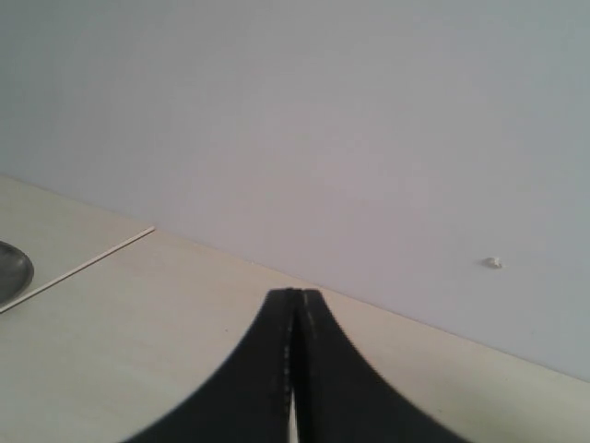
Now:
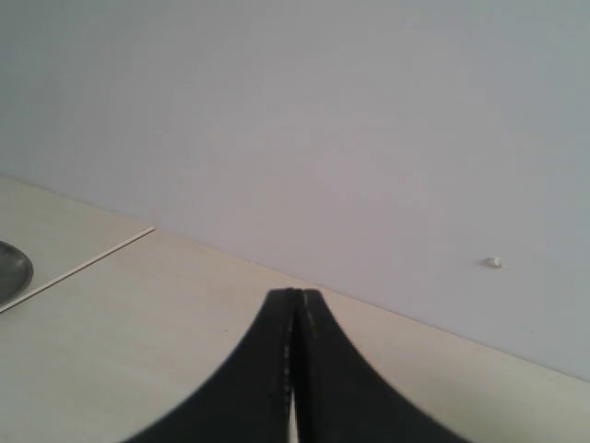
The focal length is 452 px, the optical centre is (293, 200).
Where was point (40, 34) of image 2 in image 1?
[40, 34]
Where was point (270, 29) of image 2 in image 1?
[270, 29]
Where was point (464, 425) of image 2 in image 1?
[463, 424]
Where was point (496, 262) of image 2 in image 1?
[496, 262]
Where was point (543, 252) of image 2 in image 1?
[542, 252]
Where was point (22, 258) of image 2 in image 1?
[22, 258]
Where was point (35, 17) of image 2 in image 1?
[35, 17]
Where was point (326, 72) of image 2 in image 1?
[326, 72]
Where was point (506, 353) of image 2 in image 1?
[506, 353]
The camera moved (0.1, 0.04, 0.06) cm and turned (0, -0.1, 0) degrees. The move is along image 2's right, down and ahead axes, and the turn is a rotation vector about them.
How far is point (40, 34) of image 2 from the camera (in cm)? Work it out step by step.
Match in image 1: (40, 34)
Lens distortion: small
With the camera's turn undone = (40, 34) rotated by (0, 0.1, 0) degrees = (41, 34)
Shift in x = 41 − 40 = 1 px, too small to triangulate
Depth ≈ 65.7 cm
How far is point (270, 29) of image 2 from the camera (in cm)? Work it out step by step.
Match in image 1: (270, 29)
Lens distortion: small
With the camera's turn undone = (270, 29) rotated by (0, 0.1, 0) degrees = (271, 29)
Shift in x = 271 − 270 = 1 px, too small to triangulate
Depth ≈ 57.0 cm
